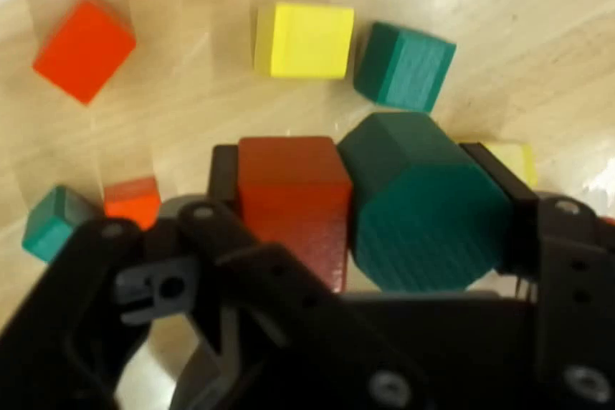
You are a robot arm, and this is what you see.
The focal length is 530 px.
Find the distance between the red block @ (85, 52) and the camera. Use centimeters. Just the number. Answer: 22
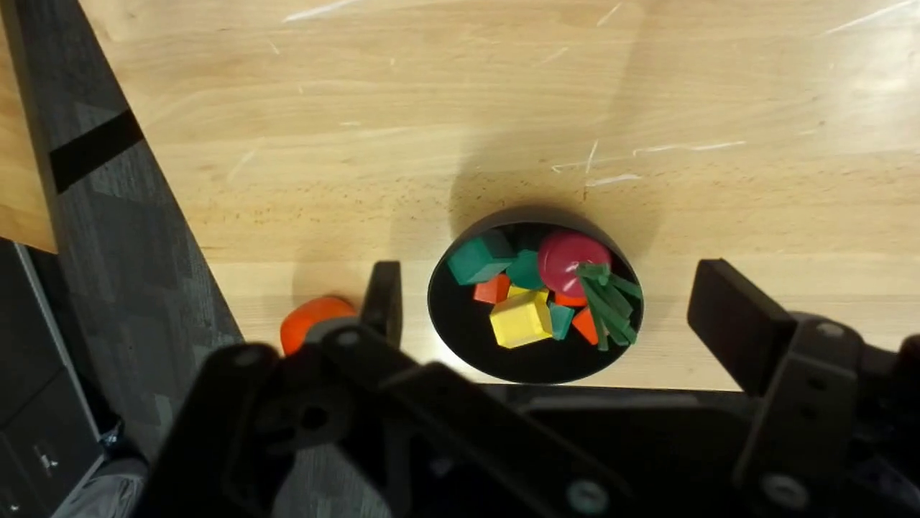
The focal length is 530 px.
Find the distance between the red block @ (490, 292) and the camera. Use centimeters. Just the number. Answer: 45
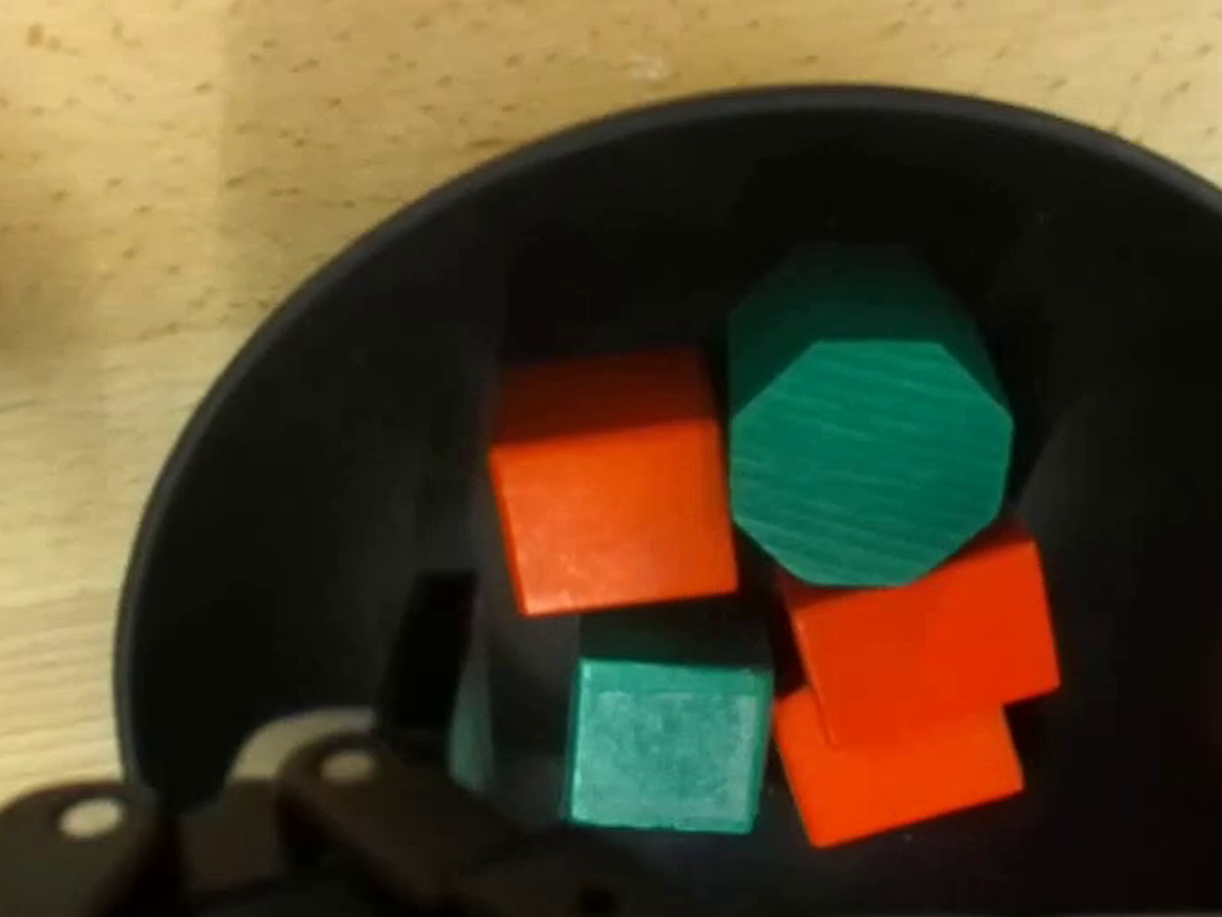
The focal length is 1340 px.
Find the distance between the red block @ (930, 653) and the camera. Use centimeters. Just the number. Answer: 20
